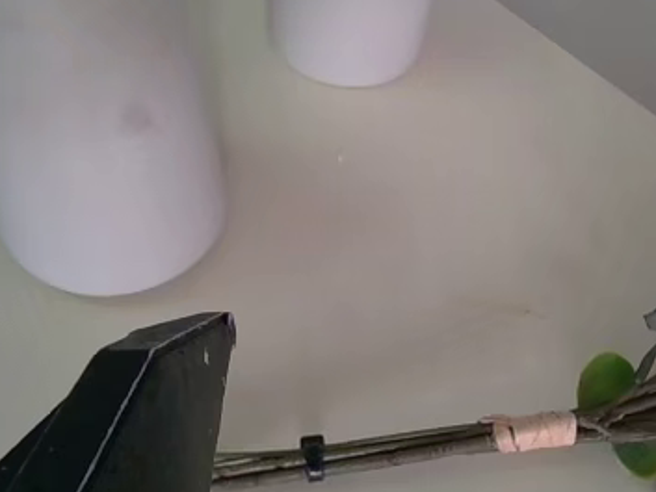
[request] How far does pixel (194, 474) lie from the point of view of this shot? (in mm)
[reply] 85
[request] how far away is pixel (300, 465) from the camera in this shot
(in mm)
[reply] 230
[request] What's the additional depth of pixel (404, 184) compared with pixel (32, 116)? (in mm)
[reply] 112
[request] Of pixel (619, 440) and pixel (599, 62), which is a longer way from the camera?
[reply] pixel (599, 62)
[request] Pixel (12, 233): more than 410 millimeters from the lens or not? (yes/no)
[reply] No.
[request] Measure how far pixel (404, 184) and pixel (194, 474) are from each other. (in mm)
[reply] 244
